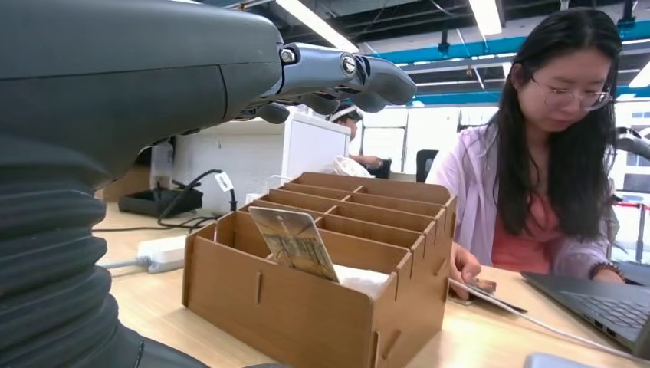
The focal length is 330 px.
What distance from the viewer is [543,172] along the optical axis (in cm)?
66.6

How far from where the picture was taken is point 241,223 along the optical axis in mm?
325

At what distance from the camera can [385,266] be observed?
0.245 meters

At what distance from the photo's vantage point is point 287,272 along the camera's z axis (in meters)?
0.230

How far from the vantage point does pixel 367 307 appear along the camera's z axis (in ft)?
0.636
